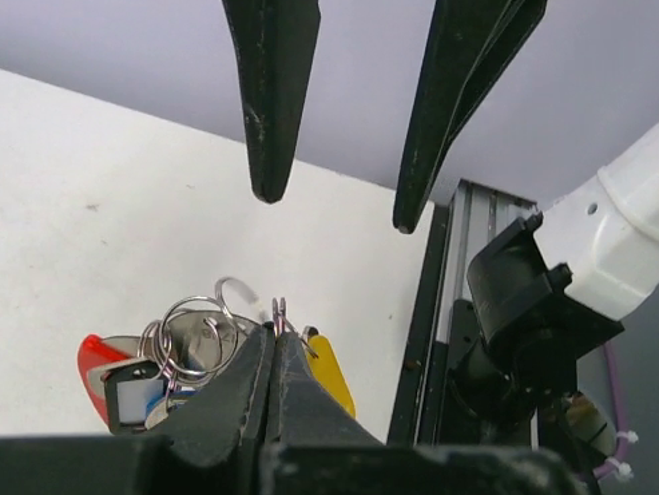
- Tell which is farther away: point [59, 79] or point [372, 209].
- point [59, 79]
- Give me the direct distance from point [572, 360] to point [59, 79].
- 0.701 meters
- Okay, how far behind point [572, 360] does point [381, 368] sit?
- 0.104 meters
- Depth of point [182, 129] from the viewer?
- 0.624 meters
- What's the depth of point [587, 76] in this frame?
- 0.545 meters
- What's the camera depth reading for point [360, 19]?
- 0.565 meters
- Based on this photo, what's the distance between point [381, 368] and point [372, 209]?
- 0.210 meters
